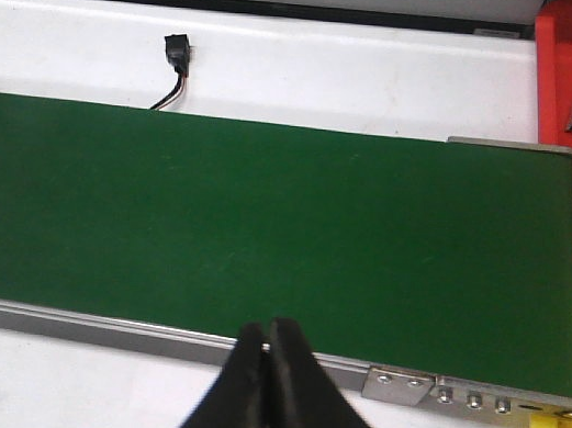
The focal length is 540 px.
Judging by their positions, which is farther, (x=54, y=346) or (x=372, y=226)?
(x=54, y=346)

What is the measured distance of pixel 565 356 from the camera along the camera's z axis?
0.926ft

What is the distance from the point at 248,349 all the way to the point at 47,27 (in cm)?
51.8

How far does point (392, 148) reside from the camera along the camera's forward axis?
0.348 metres

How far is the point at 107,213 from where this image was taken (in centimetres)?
33.4

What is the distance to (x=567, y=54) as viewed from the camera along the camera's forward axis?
469mm

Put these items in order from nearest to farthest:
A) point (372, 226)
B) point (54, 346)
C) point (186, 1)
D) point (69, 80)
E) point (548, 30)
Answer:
1. point (372, 226)
2. point (54, 346)
3. point (548, 30)
4. point (69, 80)
5. point (186, 1)

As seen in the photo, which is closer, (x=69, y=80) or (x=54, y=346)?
(x=54, y=346)

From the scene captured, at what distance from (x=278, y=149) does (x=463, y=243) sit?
12.7cm

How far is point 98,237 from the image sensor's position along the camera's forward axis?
1.070 ft

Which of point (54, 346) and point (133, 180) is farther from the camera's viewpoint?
point (54, 346)

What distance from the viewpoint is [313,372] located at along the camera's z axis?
89 mm

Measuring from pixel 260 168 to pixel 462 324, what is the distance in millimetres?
150

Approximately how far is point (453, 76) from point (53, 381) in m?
0.389

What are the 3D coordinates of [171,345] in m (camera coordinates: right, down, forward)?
(-0.069, 0.079, 0.322)

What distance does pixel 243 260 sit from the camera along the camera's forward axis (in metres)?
0.315

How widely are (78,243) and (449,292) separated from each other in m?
0.218

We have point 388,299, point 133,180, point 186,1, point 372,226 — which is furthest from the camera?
point 186,1

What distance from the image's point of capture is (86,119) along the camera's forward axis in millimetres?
370

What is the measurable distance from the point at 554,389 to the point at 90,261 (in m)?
0.260

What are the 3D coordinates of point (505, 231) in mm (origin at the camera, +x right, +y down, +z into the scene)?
(126, 10, 318)

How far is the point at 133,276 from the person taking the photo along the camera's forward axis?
31.3cm

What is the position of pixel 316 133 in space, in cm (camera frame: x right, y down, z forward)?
(2.0, -5.3, 35.6)
